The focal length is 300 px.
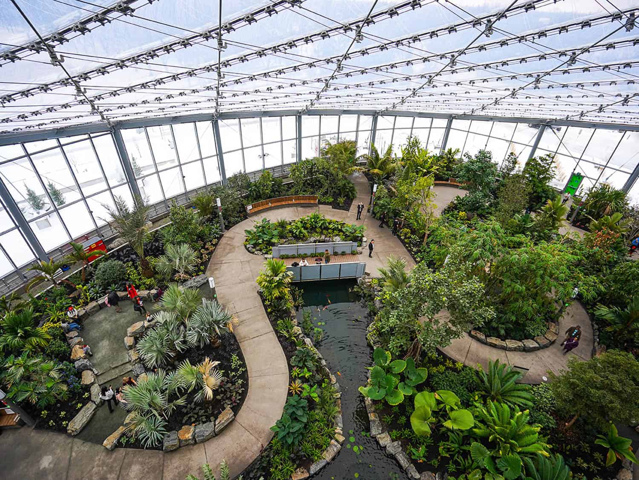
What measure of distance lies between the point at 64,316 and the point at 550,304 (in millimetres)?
16128

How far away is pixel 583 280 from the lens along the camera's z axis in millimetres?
8969

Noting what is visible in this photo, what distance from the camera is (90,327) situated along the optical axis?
32.0 feet

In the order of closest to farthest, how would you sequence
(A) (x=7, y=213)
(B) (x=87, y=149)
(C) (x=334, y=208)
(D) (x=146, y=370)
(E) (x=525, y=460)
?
1. (E) (x=525, y=460)
2. (D) (x=146, y=370)
3. (A) (x=7, y=213)
4. (B) (x=87, y=149)
5. (C) (x=334, y=208)

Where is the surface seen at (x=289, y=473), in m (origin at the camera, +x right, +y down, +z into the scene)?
(-0.66, 5.14, 6.51)

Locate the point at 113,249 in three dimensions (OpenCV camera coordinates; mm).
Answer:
(-9139, 415, 13070)

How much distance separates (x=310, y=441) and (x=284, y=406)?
990 millimetres

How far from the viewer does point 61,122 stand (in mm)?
9758

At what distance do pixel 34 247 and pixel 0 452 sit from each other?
7.09 meters

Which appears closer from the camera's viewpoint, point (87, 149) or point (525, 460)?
point (525, 460)

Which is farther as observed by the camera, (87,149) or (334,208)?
(334,208)

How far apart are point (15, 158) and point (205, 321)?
355 inches

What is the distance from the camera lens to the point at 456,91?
12.6 metres

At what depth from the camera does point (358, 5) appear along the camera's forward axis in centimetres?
586

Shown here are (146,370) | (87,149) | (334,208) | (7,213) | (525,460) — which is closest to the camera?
(525,460)

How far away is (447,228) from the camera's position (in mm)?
11672

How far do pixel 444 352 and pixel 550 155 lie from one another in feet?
47.9

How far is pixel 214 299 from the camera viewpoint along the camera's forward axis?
9695 mm

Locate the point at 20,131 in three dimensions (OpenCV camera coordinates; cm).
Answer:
(-1000, -362, 988)

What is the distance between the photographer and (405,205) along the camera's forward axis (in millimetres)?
15258

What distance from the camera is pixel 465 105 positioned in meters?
17.5

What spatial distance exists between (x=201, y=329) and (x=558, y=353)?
439 inches

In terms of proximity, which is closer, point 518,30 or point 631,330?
point 518,30
